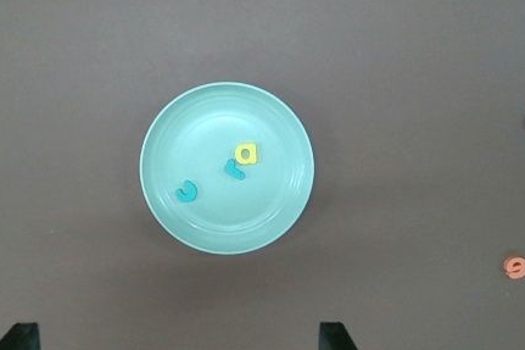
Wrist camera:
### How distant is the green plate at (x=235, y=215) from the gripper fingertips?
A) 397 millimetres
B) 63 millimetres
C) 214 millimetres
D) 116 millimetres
A) 397 millimetres

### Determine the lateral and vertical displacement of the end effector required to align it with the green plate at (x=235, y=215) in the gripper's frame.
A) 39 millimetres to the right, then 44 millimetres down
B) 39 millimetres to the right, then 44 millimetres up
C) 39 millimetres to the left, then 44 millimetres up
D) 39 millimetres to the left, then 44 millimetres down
A) 39 millimetres to the right, then 44 millimetres down

